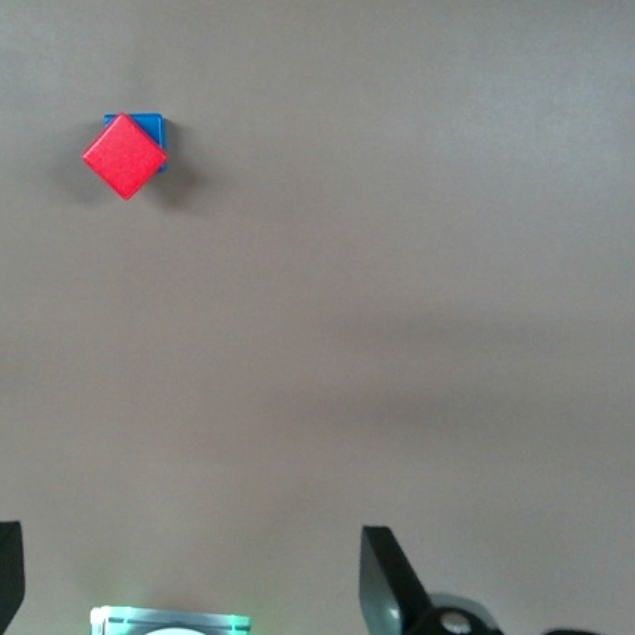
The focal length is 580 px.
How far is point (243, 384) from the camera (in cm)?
62.1
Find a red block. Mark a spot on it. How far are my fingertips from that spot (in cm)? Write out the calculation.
Where the fingertips would meet: pixel (197, 540), depth ≈ 16.4 cm
Red block: pixel (124, 156), depth ≈ 46.2 cm
Forward = object depth − fingertip depth = 46.2 − 16.4 = 29.8 cm
Right of the fingertips ≈ -7.9 cm
Down from the fingertips ≈ -20.0 cm
Distance = √(forward² + right² + down²) = √(29.8² + (-7.9)² + (-20.0)²) = 36.7 cm
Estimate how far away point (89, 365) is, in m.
0.610
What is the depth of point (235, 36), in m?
0.524
